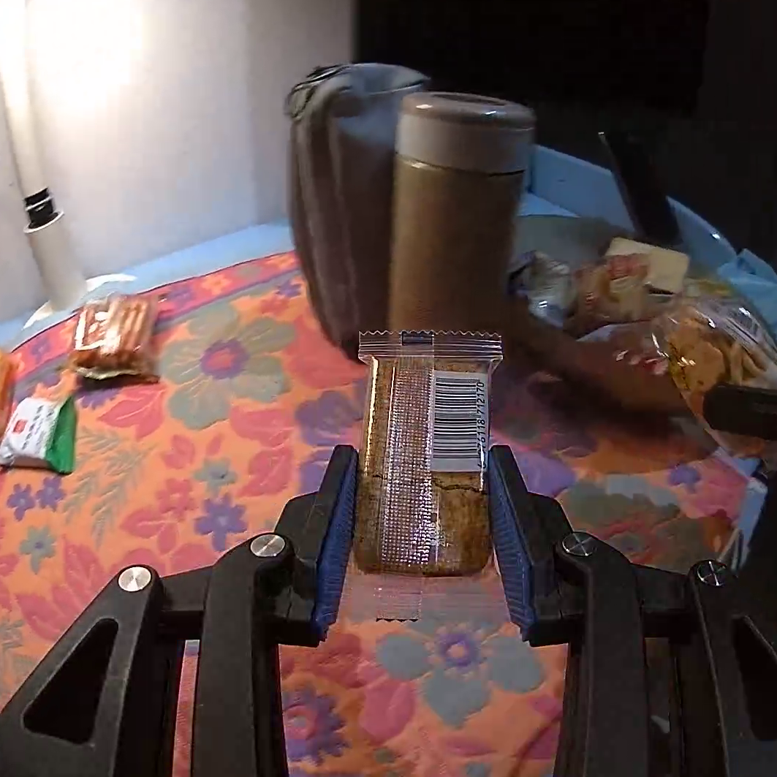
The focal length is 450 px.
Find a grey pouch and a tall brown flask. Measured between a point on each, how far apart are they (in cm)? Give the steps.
Grey pouch: pixel (338, 207), depth ≈ 26.0 cm
Tall brown flask: pixel (455, 215), depth ≈ 21.7 cm
Offset in the image plane ≈ 6.8 cm
Depth offset = 26.0 - 21.7 = 4.3 cm
Distance = √(offset in the image plane² + depth offset²) = √(6.8² + 4.3²) = 8.0 cm
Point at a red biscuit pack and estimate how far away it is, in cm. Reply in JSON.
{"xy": [115, 333], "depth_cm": 30.9}
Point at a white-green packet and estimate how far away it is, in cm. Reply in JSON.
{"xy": [38, 436], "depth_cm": 24.2}
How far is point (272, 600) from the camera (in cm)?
6.8
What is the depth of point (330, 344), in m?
0.358
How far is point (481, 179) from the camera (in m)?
0.204
